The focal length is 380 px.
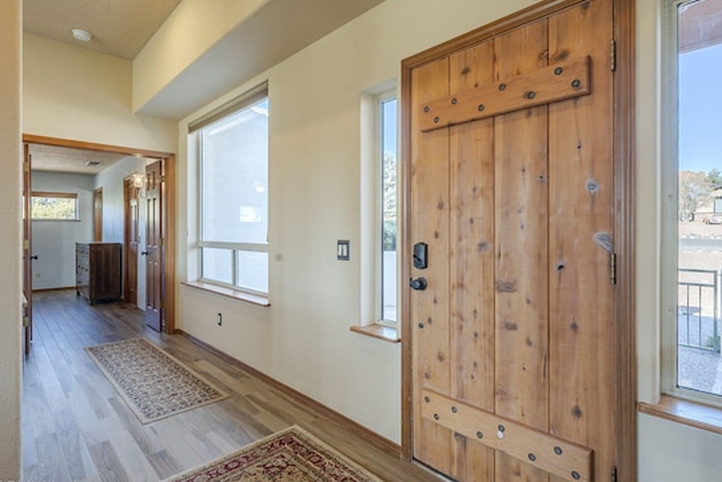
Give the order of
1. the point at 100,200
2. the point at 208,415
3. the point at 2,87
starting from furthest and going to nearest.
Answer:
the point at 100,200, the point at 208,415, the point at 2,87

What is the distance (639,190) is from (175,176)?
454 centimetres

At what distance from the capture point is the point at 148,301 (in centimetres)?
509

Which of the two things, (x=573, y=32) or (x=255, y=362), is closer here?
(x=573, y=32)

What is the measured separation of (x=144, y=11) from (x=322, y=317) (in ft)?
9.76

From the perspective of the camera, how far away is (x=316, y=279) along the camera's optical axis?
102 inches

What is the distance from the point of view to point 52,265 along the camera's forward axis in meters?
7.99

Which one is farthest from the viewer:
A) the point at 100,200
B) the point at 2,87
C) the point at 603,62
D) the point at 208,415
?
the point at 100,200

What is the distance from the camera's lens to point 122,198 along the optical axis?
22.6ft

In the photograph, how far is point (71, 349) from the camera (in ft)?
13.4

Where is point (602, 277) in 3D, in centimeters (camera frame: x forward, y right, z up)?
(134, 87, -13)

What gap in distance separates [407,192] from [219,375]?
2357mm

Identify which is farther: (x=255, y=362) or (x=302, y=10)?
(x=255, y=362)

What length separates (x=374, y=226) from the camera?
2.31m

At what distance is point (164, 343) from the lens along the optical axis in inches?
166

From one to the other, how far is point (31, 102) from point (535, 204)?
14.5 ft

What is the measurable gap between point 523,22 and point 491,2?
20 centimetres

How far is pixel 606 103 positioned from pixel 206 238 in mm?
4075

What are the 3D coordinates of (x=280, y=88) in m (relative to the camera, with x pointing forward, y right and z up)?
(2.88, -0.60, 1.15)

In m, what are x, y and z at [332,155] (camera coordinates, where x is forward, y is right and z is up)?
(2.44, -0.17, 0.55)

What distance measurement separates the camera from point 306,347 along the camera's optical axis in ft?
8.89

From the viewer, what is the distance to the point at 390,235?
2.28 m
